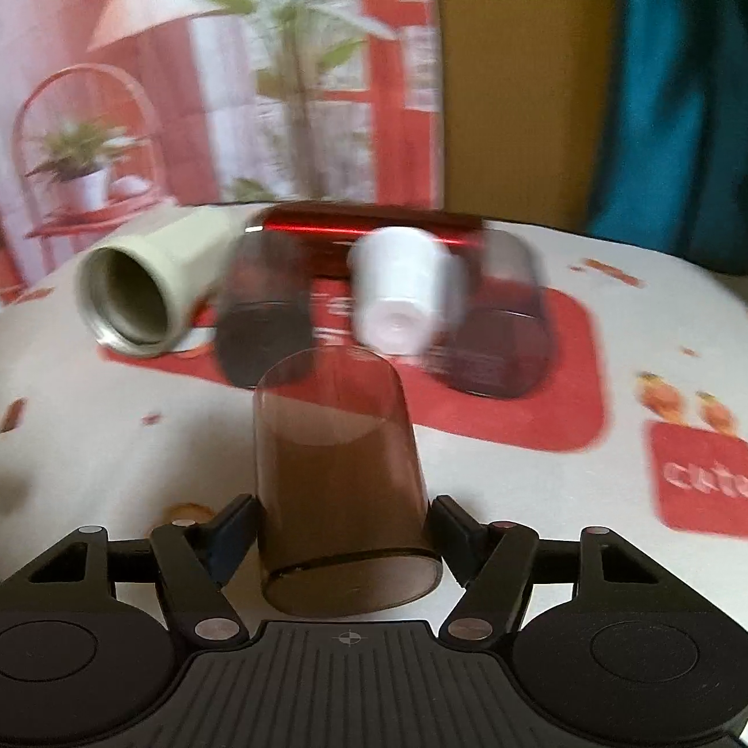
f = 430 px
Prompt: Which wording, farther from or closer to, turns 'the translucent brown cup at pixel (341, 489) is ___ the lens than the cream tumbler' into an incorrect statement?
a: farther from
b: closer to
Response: a

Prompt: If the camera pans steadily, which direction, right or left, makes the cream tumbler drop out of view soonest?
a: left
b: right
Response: b

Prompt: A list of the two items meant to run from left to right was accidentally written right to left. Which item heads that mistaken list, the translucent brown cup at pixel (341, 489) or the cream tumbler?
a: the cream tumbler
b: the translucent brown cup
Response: b

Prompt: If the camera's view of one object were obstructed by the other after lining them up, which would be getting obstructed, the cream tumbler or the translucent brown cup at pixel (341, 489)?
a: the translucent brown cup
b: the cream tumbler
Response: b

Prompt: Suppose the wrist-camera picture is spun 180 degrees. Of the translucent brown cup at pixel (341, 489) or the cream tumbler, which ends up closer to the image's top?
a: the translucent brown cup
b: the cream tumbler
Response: a

